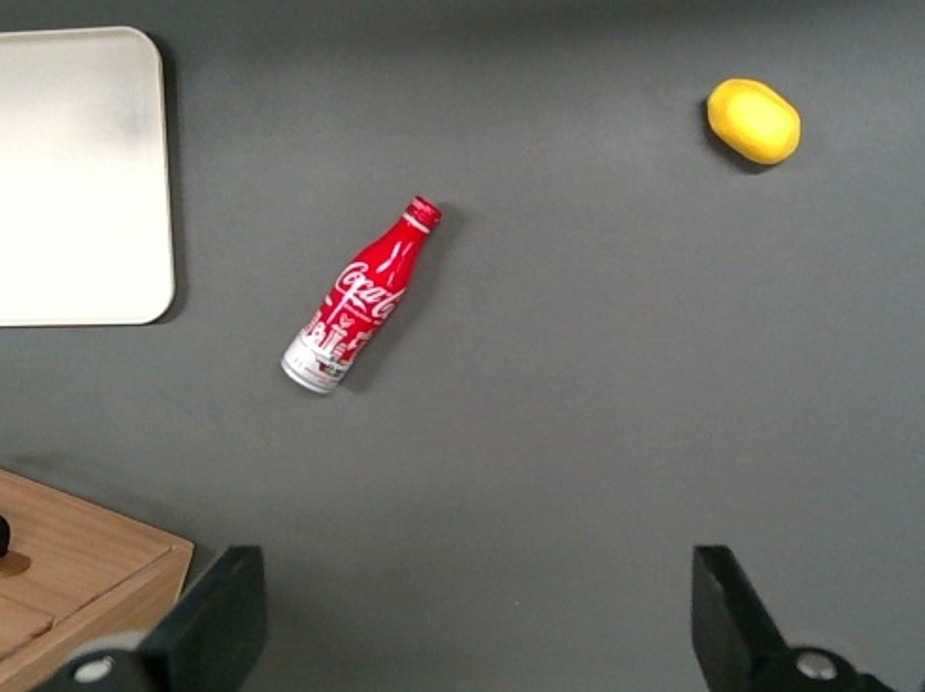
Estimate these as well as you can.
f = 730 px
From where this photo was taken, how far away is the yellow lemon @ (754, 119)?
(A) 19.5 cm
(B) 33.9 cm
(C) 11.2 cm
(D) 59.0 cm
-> (D)
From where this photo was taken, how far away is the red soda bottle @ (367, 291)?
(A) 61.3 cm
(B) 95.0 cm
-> (A)
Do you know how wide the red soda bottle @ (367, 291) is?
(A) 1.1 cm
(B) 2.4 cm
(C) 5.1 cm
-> (C)
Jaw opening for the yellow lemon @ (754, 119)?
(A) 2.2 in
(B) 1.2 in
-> (A)
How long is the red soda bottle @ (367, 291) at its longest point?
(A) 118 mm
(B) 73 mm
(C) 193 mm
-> (C)
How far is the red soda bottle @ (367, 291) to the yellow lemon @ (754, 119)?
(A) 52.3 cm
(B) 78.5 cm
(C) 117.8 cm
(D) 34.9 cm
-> (D)
